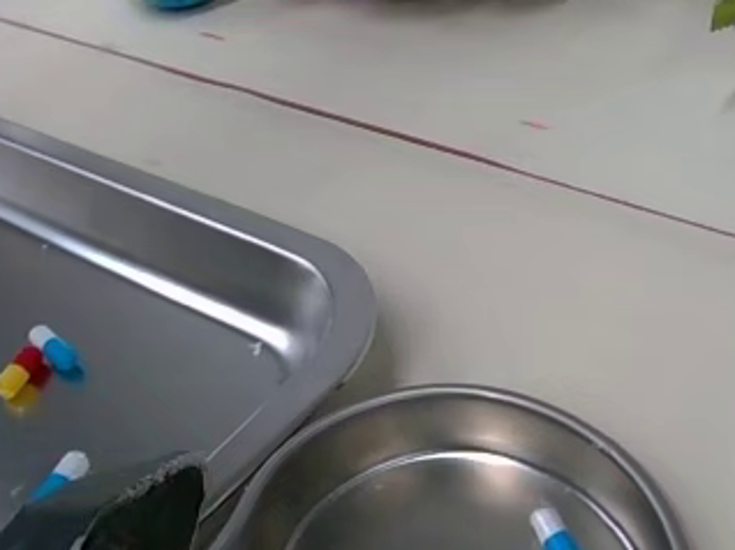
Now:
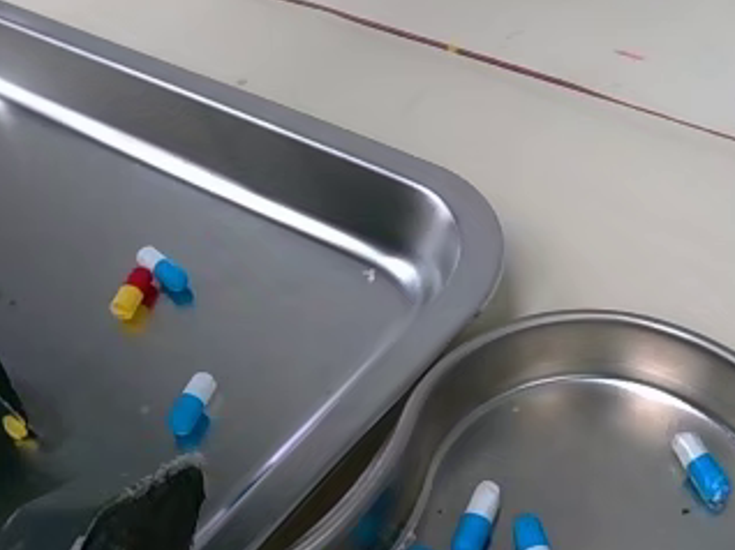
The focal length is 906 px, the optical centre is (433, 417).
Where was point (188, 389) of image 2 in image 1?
[58, 469]
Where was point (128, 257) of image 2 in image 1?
[19, 337]
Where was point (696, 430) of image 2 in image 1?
[557, 506]
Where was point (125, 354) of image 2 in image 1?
[4, 435]
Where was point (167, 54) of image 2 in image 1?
[86, 138]
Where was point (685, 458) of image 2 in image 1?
[542, 536]
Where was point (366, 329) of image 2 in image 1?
[241, 407]
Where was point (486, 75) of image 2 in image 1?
[392, 149]
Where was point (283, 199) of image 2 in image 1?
[176, 278]
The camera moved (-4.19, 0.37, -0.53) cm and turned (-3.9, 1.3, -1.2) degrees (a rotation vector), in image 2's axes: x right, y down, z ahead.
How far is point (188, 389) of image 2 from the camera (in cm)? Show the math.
In image 1: (58, 469)
Lens distortion: small
Corrected for the turn = (58, 469) rotated by (3.9, -1.3, 1.2) degrees = (34, 399)
Disparity in x = 34 - 188 = -154 px
Pixels from centre = 34 - 433 = -399 px
Depth = (focal length * move right - pixels from centre * move ahead) / disparity = (906 * (-4.19) - (-399) * (-0.53)) / (-154) = (-3796.14 - 211.47) / (-154) = -4007.61 / (-154) = 26.0 cm
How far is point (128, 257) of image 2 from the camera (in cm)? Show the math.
In image 1: (19, 337)
Lens distortion: small
Corrected for the turn = (19, 337) rotated by (3.9, -1.3, 1.2) degrees = (-7, 264)
Disparity in x = -7 - 128 = -135 px
Pixels from centre = -7 - 433 = -440 px
Depth = (focal length * move right - pixels from centre * move ahead) / disparity = (906 * (-4.19) - (-440) * (-0.53)) / (-135) = (-3796.14 - 233.2) / (-135) = -4029.34 / (-135) = 29.8 cm
